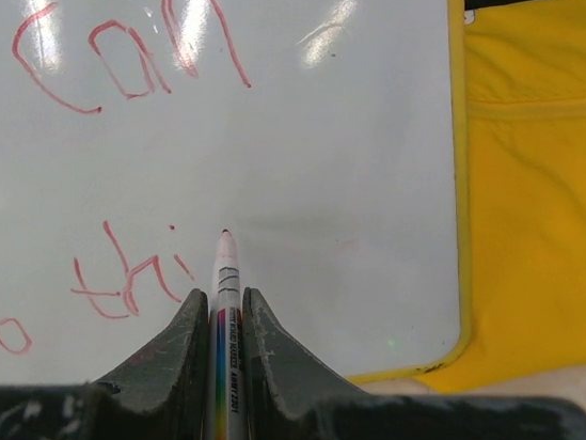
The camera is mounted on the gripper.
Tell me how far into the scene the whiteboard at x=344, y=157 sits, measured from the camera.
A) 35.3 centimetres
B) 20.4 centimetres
B)
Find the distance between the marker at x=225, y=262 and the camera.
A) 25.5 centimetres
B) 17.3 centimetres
B)
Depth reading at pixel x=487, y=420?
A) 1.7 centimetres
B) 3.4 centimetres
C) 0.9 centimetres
B)
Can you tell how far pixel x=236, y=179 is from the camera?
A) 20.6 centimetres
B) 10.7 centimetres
A)
